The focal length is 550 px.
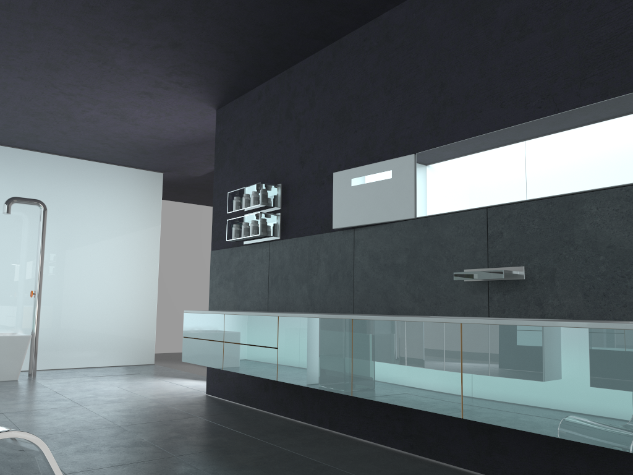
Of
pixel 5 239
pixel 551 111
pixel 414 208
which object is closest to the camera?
pixel 551 111

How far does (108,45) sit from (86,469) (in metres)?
4.11

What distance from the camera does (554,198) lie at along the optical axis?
3.51 m

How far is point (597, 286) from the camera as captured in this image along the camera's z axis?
3.26 m

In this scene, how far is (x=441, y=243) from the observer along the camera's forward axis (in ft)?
13.8

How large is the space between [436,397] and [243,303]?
3603 millimetres

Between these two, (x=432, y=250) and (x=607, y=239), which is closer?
(x=607, y=239)

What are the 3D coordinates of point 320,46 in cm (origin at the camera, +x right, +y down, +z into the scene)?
(4, -207, 560)

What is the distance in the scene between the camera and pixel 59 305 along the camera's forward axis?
9.62 m

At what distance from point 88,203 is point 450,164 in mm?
7852

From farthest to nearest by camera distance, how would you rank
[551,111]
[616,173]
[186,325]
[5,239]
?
[5,239], [186,325], [551,111], [616,173]

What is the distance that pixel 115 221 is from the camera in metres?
10.3

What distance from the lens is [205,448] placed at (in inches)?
173

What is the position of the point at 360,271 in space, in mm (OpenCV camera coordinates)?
(395, 200, 4902)

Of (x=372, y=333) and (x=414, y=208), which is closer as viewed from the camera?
(x=372, y=333)

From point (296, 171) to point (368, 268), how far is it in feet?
5.18

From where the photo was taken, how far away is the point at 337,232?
5197mm

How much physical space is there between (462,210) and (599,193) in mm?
987

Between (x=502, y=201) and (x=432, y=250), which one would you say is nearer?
(x=502, y=201)

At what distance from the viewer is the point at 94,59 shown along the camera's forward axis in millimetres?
5965

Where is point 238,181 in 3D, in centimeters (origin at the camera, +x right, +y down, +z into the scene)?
(-98, -85, 684)

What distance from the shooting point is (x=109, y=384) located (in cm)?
785

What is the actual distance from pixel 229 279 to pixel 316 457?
306cm
